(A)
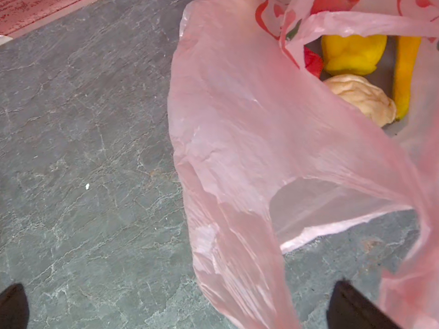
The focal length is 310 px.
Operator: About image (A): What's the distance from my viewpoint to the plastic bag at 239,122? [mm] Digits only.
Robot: 246
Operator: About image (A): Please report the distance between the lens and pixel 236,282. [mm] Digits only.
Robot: 191
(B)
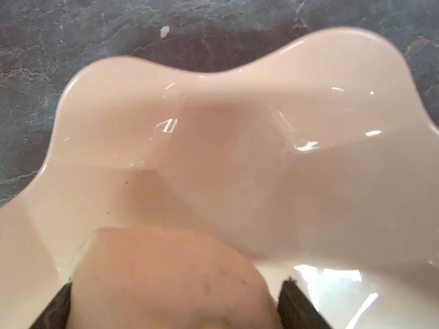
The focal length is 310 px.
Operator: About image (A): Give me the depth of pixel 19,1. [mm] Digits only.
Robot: 443
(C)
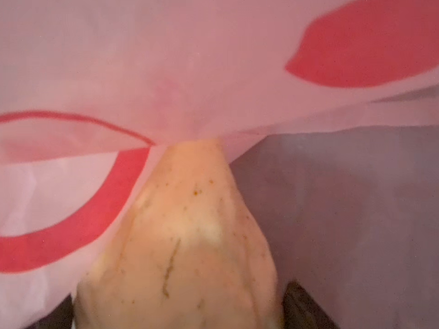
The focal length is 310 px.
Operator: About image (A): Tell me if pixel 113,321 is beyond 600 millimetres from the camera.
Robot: No.
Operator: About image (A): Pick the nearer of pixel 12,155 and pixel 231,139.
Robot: pixel 231,139
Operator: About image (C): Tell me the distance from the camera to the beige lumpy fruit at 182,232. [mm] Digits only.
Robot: 84
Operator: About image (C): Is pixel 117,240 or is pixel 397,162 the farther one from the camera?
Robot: pixel 397,162
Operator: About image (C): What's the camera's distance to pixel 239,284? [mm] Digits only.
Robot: 85
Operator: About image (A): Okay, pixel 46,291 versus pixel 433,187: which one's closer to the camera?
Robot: pixel 433,187
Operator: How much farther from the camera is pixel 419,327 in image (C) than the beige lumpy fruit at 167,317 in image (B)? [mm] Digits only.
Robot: 43
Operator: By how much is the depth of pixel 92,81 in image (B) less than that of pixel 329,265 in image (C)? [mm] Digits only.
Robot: 20
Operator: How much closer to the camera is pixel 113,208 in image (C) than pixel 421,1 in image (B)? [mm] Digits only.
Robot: 99
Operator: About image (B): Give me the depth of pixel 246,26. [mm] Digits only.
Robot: 181
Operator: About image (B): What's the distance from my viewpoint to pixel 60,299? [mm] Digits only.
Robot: 85
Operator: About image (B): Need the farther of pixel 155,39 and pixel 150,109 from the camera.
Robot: pixel 155,39
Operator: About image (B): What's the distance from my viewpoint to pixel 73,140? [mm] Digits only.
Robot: 115
